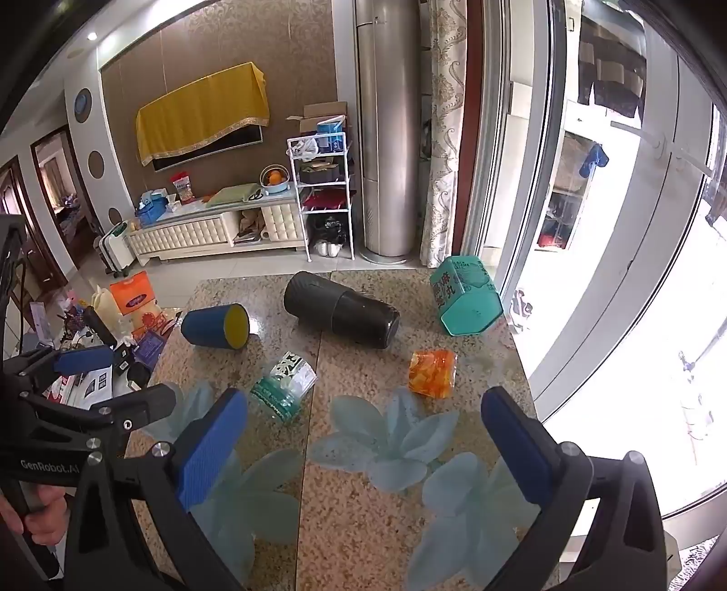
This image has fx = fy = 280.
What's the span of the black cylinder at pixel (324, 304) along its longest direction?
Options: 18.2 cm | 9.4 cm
18.2 cm
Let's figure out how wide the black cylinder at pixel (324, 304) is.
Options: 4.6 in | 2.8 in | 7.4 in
2.8 in
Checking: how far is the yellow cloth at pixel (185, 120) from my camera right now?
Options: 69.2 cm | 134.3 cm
134.3 cm
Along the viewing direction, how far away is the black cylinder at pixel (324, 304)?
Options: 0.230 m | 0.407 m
0.407 m
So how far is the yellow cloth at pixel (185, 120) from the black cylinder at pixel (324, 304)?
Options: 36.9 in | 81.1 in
81.1 in
